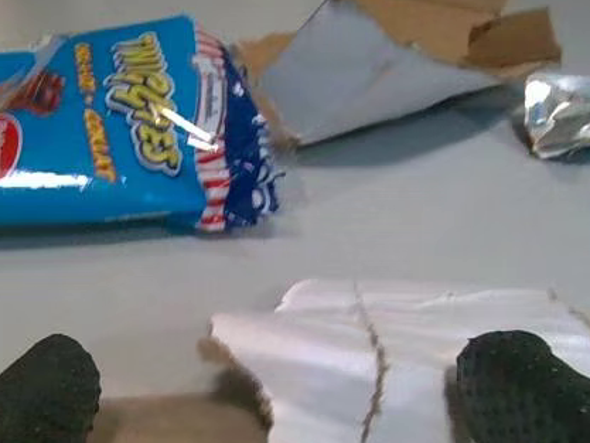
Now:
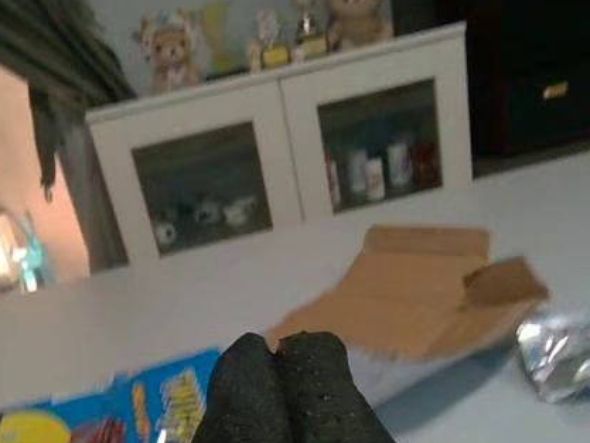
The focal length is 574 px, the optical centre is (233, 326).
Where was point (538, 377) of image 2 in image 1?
[535, 132]
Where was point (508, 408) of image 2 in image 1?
[496, 159]
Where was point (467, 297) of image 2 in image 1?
[470, 53]
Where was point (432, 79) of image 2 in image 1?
out of view
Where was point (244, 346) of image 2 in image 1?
on the gripper
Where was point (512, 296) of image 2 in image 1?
[522, 56]
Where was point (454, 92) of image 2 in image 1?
out of view
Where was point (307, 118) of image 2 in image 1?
out of view
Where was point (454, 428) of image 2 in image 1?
[436, 167]
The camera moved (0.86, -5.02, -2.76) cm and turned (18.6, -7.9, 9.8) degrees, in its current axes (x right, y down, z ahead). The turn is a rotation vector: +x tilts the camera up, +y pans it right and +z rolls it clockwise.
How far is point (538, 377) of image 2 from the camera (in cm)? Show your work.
Same point in image 1: (535, 132)
Lens distortion: small
Corrected for the turn = (535, 132) rotated by (-18.6, 7.9, -9.8) degrees = (595, 262)
Shift in y = 262 - 377 = -115 px
Pixels from centre = 262 - 326 = -64 px
Depth = (focal length × move down - pixels from centre × move ahead) / shift = (574 × (-5.02) - (-64) × (-2.76)) / (-115) = (-2881.48 - 176.64) / (-115) = -3058.12 / (-115) = 26.6 cm
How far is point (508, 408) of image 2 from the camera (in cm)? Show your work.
Same point in image 1: (496, 159)
Lens distortion: small
Corrected for the turn = (496, 159) rotated by (-18.6, 7.9, -9.8) degrees = (563, 295)
Shift in y = 295 - 408 = -113 px
Pixels from centre = 295 - 326 = -31 px
Depth = (focal length × move down - pixels from centre × move ahead) / shift = (574 × (-5.02) - (-31) × (-2.76)) / (-113) = (-2881.48 - 85.56) / (-113) = -2967.04 / (-113) = 26.3 cm
